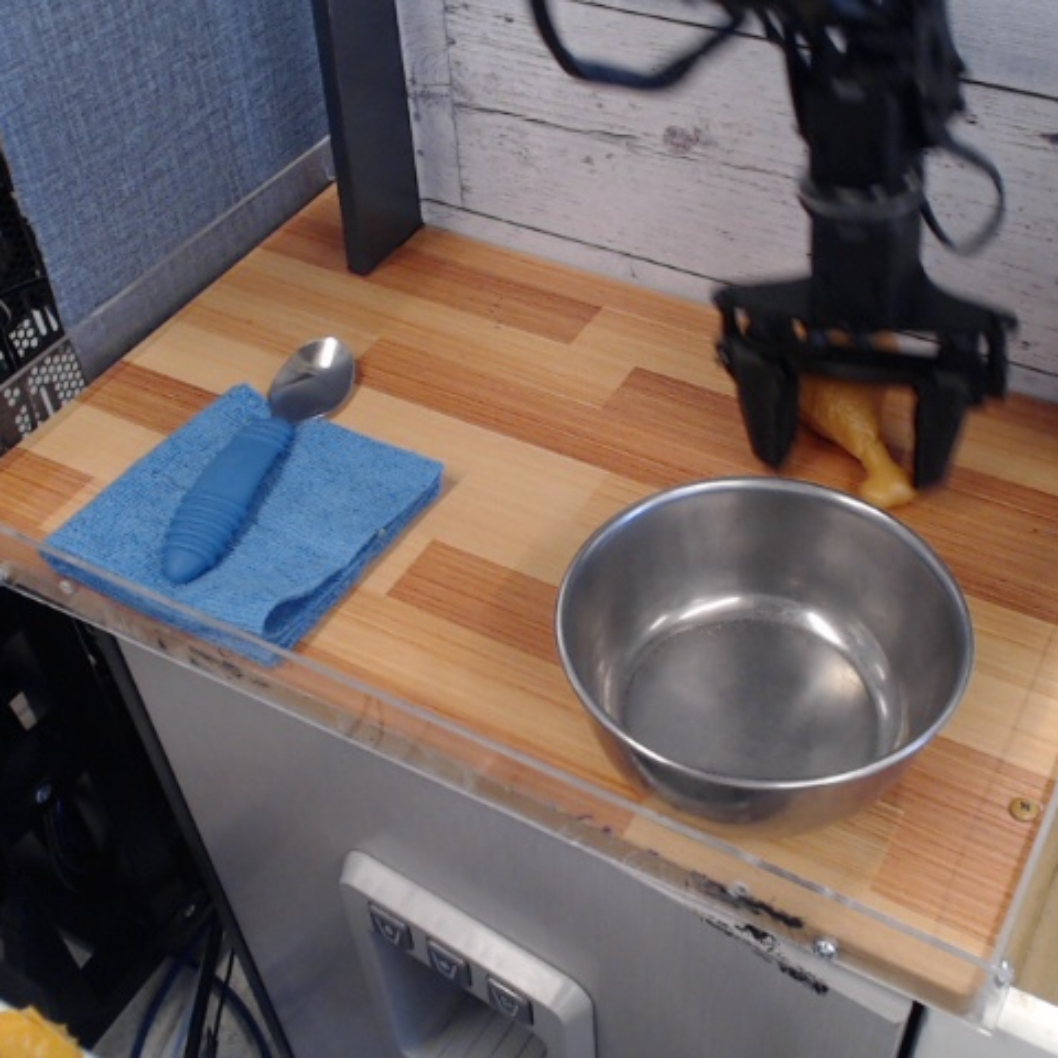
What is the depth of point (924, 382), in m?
0.446
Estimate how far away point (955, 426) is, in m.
0.452
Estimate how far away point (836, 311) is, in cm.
44.4
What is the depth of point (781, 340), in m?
0.475
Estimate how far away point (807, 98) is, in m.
0.404
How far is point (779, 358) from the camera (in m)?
0.467
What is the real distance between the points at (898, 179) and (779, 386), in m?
0.090
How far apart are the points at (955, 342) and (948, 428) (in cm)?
2.9
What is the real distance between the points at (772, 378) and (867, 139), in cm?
9.4
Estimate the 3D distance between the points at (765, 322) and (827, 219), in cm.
6.2
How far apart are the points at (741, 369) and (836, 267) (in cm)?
5.3
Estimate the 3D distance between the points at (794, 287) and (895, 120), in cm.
8.3
